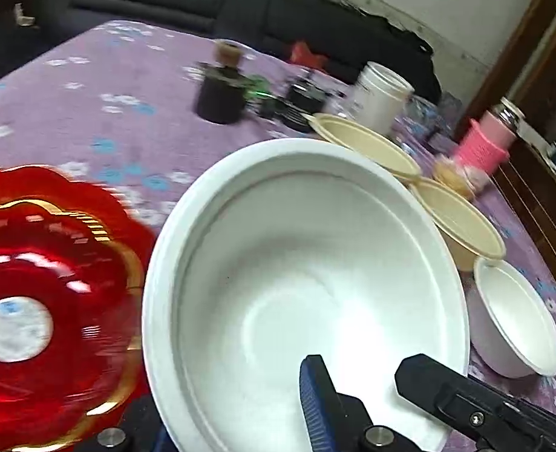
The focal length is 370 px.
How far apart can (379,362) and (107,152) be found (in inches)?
11.33

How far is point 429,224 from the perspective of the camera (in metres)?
0.15

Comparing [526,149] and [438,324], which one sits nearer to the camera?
[438,324]

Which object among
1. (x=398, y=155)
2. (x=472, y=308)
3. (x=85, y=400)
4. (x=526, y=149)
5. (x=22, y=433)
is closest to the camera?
(x=22, y=433)

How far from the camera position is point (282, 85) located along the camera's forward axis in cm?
58.5

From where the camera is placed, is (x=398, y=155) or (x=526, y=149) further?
(x=526, y=149)

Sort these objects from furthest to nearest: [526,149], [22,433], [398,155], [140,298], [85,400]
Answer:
1. [526,149]
2. [398,155]
3. [140,298]
4. [85,400]
5. [22,433]

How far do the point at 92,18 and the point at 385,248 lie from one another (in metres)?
1.51

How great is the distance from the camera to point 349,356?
15.1 centimetres

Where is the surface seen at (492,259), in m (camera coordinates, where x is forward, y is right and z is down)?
(0.355, 0.234, 0.030)

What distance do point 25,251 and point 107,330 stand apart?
7.9 cm

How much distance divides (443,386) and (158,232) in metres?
0.22

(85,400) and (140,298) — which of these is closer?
(85,400)

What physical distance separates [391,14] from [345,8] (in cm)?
26.5

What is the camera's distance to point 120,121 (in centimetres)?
35.5

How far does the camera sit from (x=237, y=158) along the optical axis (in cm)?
11.6

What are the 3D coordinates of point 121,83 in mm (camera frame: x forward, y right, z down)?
(416, -192, -185)

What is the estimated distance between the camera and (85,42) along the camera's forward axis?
47.8cm

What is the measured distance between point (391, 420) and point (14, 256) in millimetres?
227

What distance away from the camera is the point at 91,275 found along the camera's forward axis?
20.0cm

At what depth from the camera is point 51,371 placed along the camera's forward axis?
157 millimetres

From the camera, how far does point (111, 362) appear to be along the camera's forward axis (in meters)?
0.16

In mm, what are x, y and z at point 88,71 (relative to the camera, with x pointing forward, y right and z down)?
(407, -238, -207)
